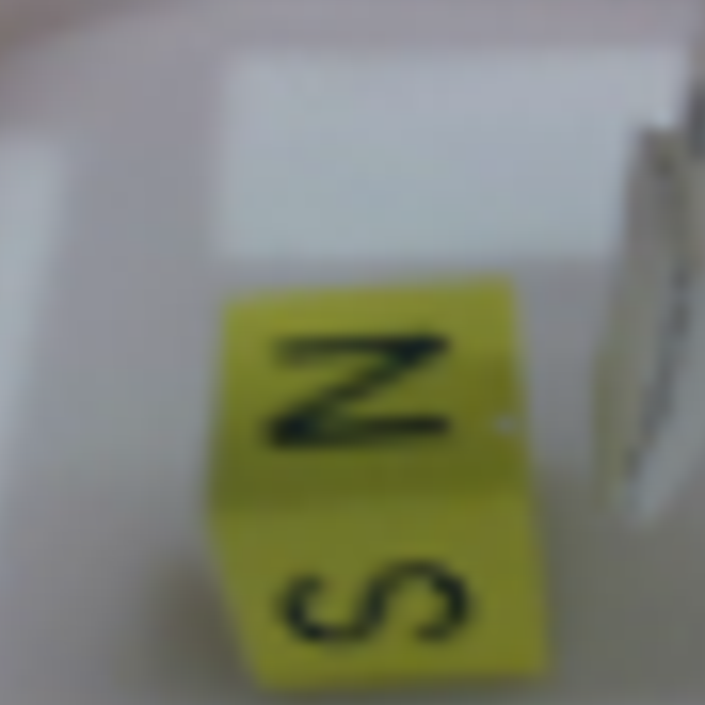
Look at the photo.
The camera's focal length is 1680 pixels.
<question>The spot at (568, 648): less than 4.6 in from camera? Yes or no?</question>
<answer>No</answer>
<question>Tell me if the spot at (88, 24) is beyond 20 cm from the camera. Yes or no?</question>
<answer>Yes</answer>
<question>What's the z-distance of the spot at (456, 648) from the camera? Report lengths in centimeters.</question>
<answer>18.1 cm</answer>
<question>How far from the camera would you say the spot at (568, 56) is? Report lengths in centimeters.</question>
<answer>26.5 cm</answer>
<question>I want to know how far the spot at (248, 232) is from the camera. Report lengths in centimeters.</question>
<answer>24.3 cm</answer>
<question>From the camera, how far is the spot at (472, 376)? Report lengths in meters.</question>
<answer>0.169 m</answer>
